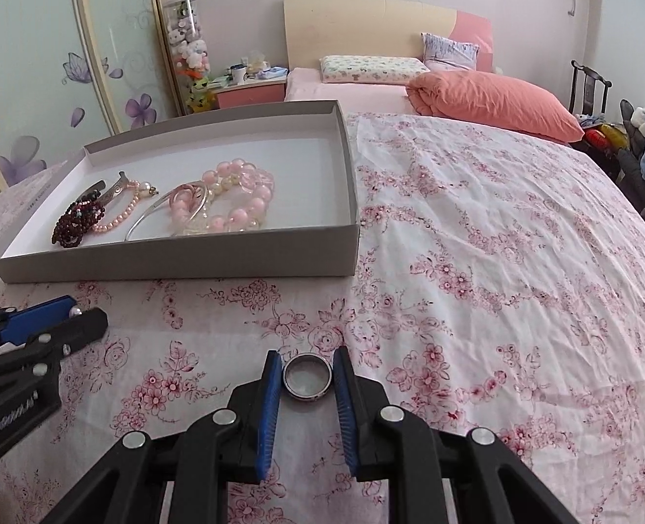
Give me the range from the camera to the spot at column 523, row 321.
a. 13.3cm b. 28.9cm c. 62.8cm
a. 13.3cm
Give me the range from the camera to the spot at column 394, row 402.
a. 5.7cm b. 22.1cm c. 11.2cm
c. 11.2cm
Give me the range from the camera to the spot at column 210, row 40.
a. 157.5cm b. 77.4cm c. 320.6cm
a. 157.5cm
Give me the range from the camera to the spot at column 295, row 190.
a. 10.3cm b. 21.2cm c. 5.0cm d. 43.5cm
b. 21.2cm
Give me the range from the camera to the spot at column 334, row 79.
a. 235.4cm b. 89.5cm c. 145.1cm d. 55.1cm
c. 145.1cm
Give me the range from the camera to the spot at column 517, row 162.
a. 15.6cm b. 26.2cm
b. 26.2cm
